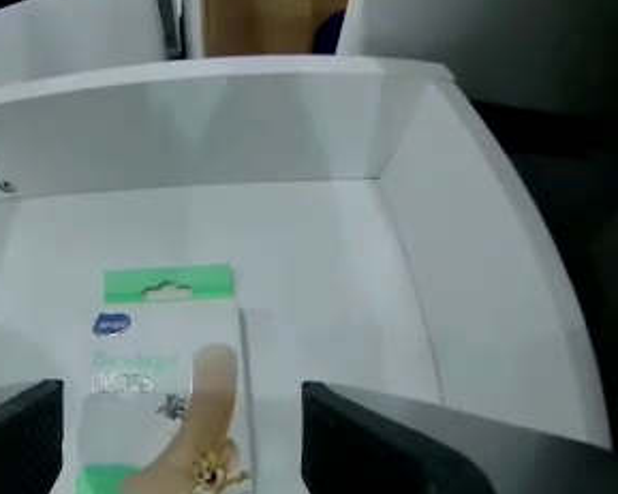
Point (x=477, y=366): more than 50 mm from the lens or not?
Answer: Yes.
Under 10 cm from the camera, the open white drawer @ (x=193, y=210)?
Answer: No.
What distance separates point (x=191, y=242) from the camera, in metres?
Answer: Approximately 0.172 m.
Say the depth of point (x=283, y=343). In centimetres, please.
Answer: Approximately 16.0 cm.
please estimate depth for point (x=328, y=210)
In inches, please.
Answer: Approximately 7.9 in.
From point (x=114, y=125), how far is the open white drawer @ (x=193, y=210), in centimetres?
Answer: Approximately 6.8 cm.
